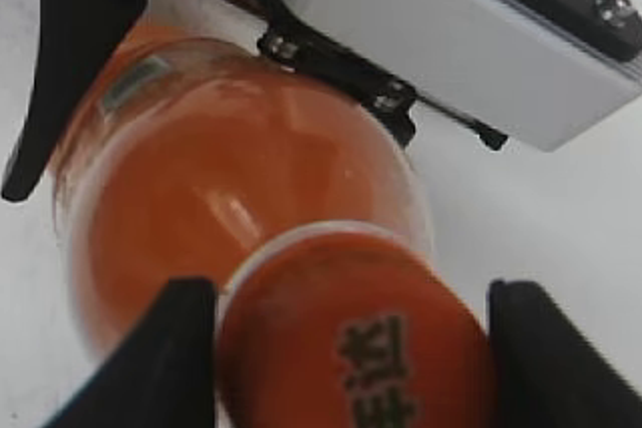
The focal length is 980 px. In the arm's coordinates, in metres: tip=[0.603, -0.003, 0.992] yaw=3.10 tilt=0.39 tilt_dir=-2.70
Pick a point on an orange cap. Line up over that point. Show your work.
Orange cap: pixel (358, 398)
Where the gripper would land: (356, 357)
Offset right in the picture ~ -0.006 m
Offset up in the picture ~ 0.004 m
Picture right, in the arm's axes = (cos(yaw), sin(yaw)) = (cos(3.10), sin(3.10)) = (-0.999, 0.042)
Picture up, in the arm's axes = (-sin(yaw), cos(yaw)) = (-0.042, -0.999)
Move = offset right * picture right + offset up * picture up = -0.006 * (-0.999, 0.042) + 0.004 * (-0.042, -0.999) = (0.006, -0.004) m
New position = tip + move = (0.603, -0.003) + (0.006, -0.004) = (0.609, -0.007) m
Length of the move = sqrt(0.006**2 + (-0.004)**2) = 0.007 m
Already lined up (within 0.02 m)? 0.007 < 0.02, so yes
